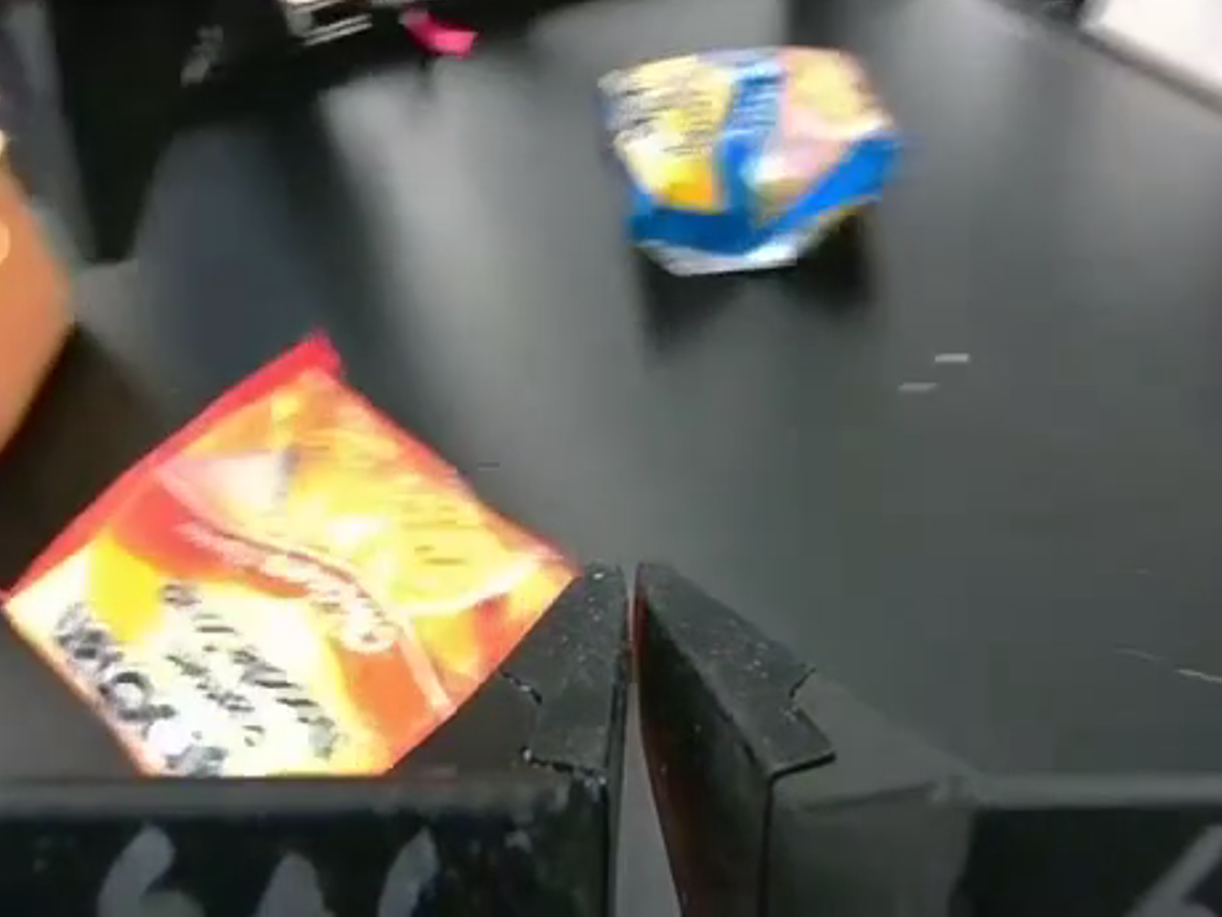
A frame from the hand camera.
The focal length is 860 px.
[request] Determine if the red-and-yellow noodle packet at (280,602) sits right or left of the blue-yellow packet at (758,147) in the picture.
[reply] left
[request] With respect to the picture, does the blue-yellow packet at (758,147) head down or up to reach the red-and-yellow noodle packet at (280,602)?
[reply] down
[request] Is the blue-yellow packet at (758,147) narrow enough to be grasped by fingers that can open only to 5 cm? (Y/N)
[reply] N.
[request] Tell me: is the blue-yellow packet at (758,147) closer to or farther from the camera than the red-and-yellow noodle packet at (280,602)?
[reply] farther
